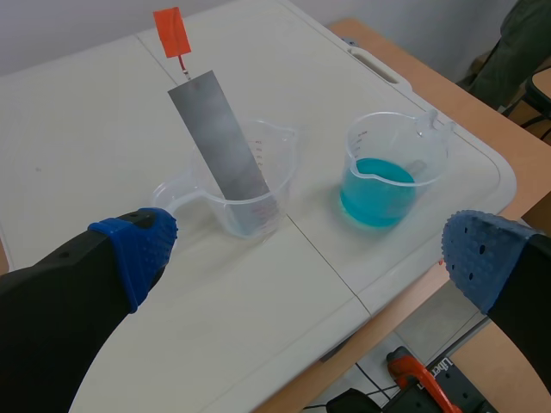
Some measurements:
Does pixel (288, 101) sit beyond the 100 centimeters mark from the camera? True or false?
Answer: False
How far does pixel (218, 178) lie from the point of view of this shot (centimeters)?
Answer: 31.8 centimeters
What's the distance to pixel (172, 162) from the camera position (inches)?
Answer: 15.7 inches
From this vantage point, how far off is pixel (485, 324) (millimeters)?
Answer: 518 millimeters
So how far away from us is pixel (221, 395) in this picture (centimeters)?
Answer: 26.8 centimeters
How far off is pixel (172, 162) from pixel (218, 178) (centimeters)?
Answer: 11.0 centimeters
